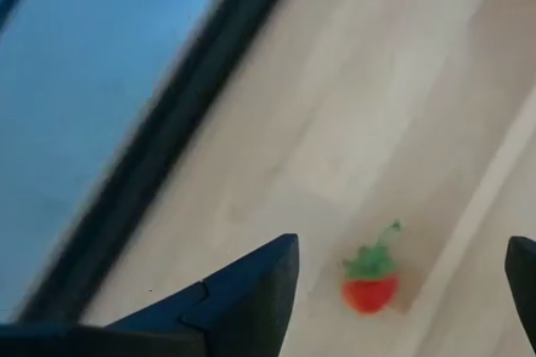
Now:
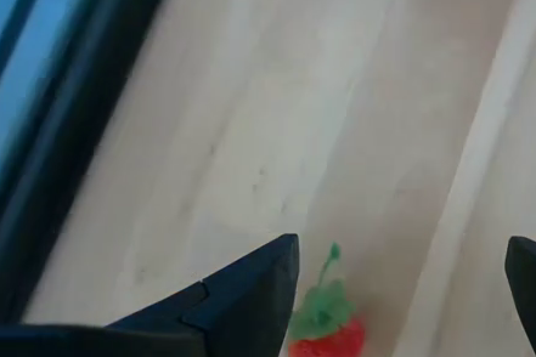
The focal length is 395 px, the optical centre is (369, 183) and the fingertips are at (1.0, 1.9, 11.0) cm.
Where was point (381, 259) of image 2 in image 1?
[416, 234]
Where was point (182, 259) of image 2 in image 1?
[265, 211]
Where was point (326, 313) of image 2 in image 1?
[376, 265]
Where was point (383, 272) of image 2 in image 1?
[417, 244]
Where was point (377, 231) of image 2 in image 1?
[418, 214]
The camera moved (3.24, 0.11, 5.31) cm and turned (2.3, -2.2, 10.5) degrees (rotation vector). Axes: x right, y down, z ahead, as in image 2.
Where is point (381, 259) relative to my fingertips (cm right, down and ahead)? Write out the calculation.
Same point in image 1: (416, 234)
Lens distortion: small
With the camera's turn undone = (416, 234) rotated by (-2.3, 2.2, -10.5) degrees = (442, 240)
Disparity in x = 442 - 381 = 61 px
Pixels from centre = 442 - 369 = 73 px
Depth = (focal length * move right - pixels from centre * move ahead) / disparity = (395 * 3.24 - 73 * 5.31) / 61 = (1279.8 - 387.63) / 61 = 892.17 / 61 = 14.6 cm
Right of the camera = (x - centre x) * depth / focal length = (381 - 369) * 14.6 / 395 = 0.4 cm
Down from the camera = (y - centre y) * depth / focal length = (259 - 183) * 14.6 / 395 = 2.8 cm
From the fingertips = (right, down, depth) - fingertips = (0.4, 2.8, 14.6) - (1.0, 1.9, 11.0) = (-0.6, 0.9, 3.6) cm
Is that point where the fingertips would close? no
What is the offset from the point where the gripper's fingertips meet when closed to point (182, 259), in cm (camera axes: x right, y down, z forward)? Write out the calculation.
Same point in image 1: (265, 211)
Lens distortion: small
With the camera's turn undone = (265, 211) rotated by (-2.3, 2.2, -10.5) degrees = (289, 244)
Disparity in x = 289 - 182 = 107 px
Pixels from centre = 289 - 369 = -80 px
Depth = (focal length * move right - pixels from centre * move ahead) / disparity = (395 * 3.24 - (-80) * 5.31) / 107 = (1279.8 - (-424.8)) / 107 = 1704.6 / 107 = 15.9 cm
Right of the camera = (x - centre x) * depth / focal length = (182 - 369) * 15.9 / 395 = -7.5 cm
Down from the camera = (y - centre y) * depth / focal length = (259 - 183) * 15.9 / 395 = 3.1 cm
From the fingertips = (right, down, depth) - fingertips = (-7.5, 3.1, 15.9) - (1.0, 1.9, 11.0) = (-8.5, 1.2, 4.9) cm
Is that point where the fingertips would close? no
